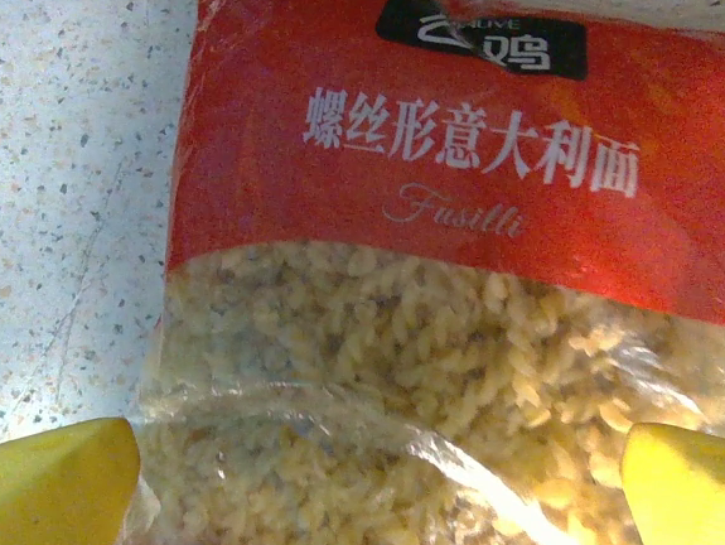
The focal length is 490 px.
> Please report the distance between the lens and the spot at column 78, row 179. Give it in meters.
Around 0.173 meters
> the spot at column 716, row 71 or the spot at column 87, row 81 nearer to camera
The spot at column 716, row 71
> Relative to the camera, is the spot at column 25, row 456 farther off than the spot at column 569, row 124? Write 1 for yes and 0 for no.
0
